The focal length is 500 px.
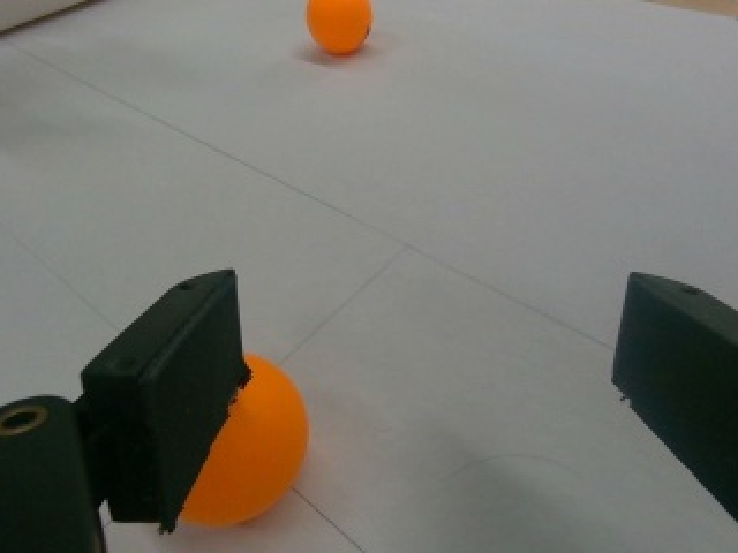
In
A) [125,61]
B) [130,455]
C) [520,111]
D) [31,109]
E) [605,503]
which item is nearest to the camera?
[130,455]

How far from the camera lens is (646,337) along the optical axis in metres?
0.087

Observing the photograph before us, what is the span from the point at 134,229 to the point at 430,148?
0.444ft

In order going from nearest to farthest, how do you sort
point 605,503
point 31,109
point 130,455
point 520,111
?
1. point 130,455
2. point 605,503
3. point 520,111
4. point 31,109

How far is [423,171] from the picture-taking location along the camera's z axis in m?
0.225

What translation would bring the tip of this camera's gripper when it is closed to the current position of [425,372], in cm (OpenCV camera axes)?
(0.6, 2.3, 4.3)

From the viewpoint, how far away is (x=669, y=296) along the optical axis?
0.273 ft

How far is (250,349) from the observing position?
16.5cm

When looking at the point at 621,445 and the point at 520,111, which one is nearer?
the point at 621,445

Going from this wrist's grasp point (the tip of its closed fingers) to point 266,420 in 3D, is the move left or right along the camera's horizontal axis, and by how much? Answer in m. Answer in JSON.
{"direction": "left", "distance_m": 0.036}

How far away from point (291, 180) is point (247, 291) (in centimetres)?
6.6

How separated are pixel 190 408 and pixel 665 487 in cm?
12.0

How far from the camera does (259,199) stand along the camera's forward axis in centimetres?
21.8

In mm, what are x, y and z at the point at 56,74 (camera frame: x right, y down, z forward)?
(-195, -126, 316)

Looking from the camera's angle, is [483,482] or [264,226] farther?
[264,226]

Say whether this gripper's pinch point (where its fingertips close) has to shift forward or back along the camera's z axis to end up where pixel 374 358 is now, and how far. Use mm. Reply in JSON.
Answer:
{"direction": "forward", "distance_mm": 47}

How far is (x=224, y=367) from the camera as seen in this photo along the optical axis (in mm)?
91

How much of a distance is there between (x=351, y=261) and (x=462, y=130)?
0.103 metres

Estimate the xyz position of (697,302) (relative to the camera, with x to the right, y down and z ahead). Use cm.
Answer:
(5.4, 0.4, 8.0)

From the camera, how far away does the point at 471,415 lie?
5.66 inches

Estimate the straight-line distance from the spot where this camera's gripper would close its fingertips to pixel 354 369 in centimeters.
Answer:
5.3

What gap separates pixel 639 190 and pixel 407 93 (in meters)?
0.132

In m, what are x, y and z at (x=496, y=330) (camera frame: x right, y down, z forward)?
(0.042, 0.018, 0.164)

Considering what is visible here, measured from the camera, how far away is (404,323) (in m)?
0.168

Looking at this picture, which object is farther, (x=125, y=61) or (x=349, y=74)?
(x=125, y=61)

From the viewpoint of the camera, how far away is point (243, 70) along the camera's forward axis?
306mm

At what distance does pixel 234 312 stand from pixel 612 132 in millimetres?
217
